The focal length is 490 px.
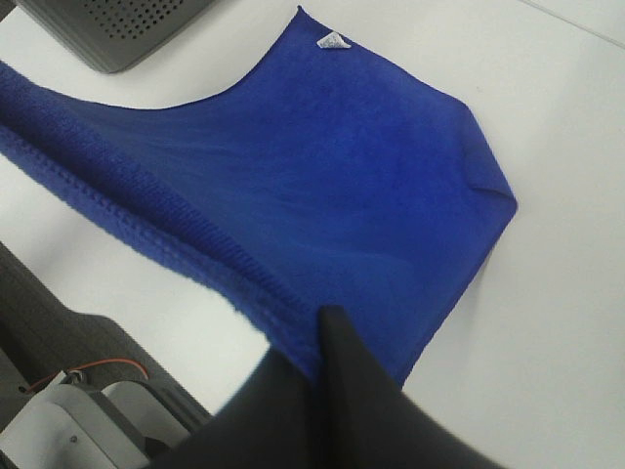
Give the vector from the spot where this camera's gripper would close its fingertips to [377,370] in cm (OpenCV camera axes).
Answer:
(1.1, -0.4, -3.3)

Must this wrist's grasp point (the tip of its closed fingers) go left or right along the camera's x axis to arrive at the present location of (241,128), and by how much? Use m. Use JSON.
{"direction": "left", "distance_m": 0.079}

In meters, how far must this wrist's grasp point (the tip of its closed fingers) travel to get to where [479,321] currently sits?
0.380

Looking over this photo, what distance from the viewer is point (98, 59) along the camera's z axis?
1.931ft

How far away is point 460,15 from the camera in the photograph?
55.7cm

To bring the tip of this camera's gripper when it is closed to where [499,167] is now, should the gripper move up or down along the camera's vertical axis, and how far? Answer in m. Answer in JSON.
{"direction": "up", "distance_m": 0.082}

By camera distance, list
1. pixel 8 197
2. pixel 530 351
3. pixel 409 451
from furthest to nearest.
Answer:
pixel 8 197, pixel 530 351, pixel 409 451

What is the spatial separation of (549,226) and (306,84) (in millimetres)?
299

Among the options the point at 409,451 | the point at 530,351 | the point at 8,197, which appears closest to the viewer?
the point at 409,451

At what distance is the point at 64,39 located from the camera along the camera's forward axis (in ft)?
1.859

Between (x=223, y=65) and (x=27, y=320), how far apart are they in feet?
3.708

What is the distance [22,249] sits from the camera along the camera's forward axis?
55.9 cm

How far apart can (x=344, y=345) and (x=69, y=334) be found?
1428 mm

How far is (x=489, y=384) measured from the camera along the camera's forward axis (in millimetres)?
444

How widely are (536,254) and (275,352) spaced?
0.437 m

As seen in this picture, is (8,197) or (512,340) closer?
(512,340)

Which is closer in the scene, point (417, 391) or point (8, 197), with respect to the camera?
point (417, 391)

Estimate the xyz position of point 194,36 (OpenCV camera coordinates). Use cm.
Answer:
(-14.6, -22.4, 60.9)

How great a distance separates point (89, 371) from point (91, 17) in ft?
3.399

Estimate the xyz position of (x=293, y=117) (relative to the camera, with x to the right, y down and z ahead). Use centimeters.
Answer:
(-2.2, -11.2, 54.8)

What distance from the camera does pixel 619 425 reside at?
42.0 cm

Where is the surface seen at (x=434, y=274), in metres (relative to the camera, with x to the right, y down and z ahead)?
(0.114, 0.053, 0.460)

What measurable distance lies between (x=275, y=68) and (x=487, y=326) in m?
0.366

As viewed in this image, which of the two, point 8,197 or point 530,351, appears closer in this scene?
point 530,351

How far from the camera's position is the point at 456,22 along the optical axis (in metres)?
0.555

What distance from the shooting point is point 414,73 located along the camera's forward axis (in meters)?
0.546

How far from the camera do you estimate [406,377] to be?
17.76 inches
